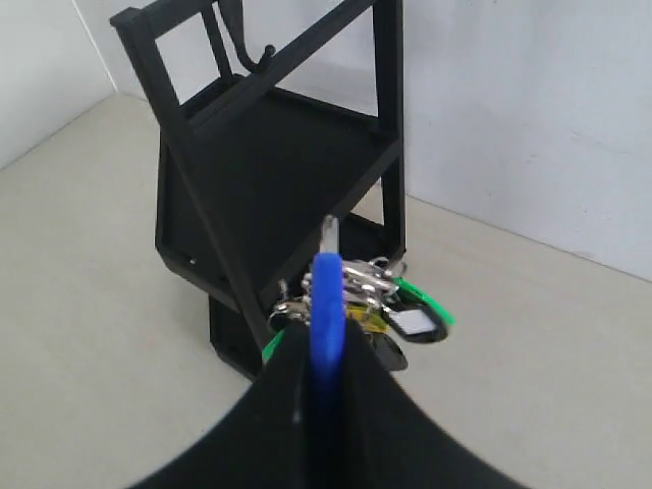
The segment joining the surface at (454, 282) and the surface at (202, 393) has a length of 29 cm.
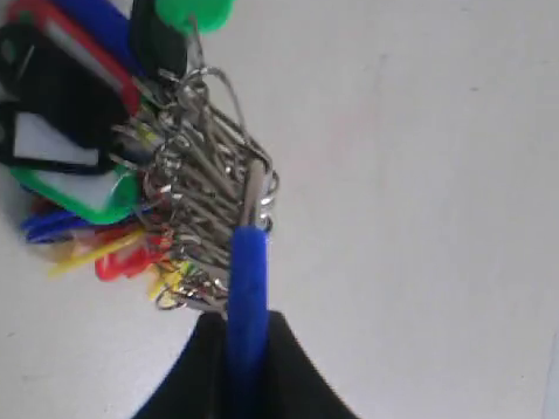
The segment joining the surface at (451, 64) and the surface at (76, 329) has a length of 25 cm.
